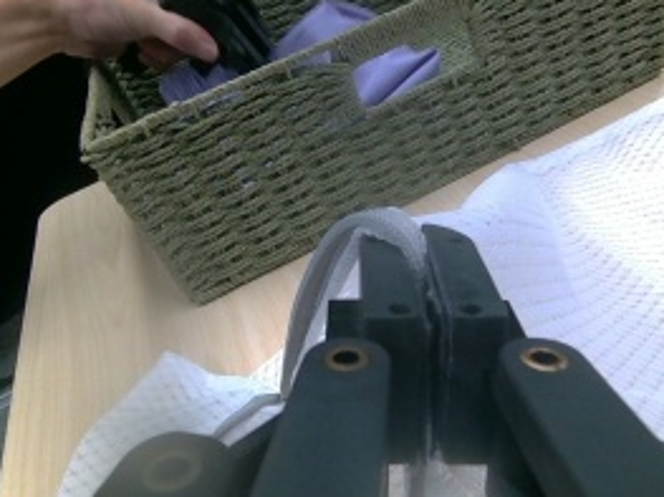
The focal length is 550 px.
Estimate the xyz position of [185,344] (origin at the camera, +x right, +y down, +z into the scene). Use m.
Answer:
(-0.088, 0.058, 0.337)

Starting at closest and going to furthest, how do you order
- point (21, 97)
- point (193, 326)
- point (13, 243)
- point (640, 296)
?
point (640, 296) < point (193, 326) < point (21, 97) < point (13, 243)

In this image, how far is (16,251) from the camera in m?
1.221

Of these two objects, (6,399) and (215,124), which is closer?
(215,124)

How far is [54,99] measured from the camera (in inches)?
41.57

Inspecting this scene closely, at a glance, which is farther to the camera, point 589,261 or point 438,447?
point 589,261

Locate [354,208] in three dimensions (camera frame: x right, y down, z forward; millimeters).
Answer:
(15, -27, 359)

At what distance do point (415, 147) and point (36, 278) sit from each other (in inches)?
12.65

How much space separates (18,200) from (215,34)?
93.5 centimetres

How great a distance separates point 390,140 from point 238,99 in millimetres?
98

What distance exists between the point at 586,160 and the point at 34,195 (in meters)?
1.129

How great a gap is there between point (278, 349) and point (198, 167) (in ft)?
0.369

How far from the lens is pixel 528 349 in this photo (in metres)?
0.072

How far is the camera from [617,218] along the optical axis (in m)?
0.293

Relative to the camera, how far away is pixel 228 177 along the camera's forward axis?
1.063 ft

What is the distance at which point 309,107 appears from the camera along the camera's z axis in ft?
1.042

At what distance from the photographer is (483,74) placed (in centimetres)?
33.8

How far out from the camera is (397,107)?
13.16 inches

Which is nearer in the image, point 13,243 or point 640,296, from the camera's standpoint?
point 640,296

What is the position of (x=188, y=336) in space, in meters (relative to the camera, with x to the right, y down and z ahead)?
(-0.087, 0.054, 0.342)

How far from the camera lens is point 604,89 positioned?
1.226 ft

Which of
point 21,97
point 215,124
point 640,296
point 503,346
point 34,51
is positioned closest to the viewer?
point 503,346

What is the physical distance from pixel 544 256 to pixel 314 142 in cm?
14.7
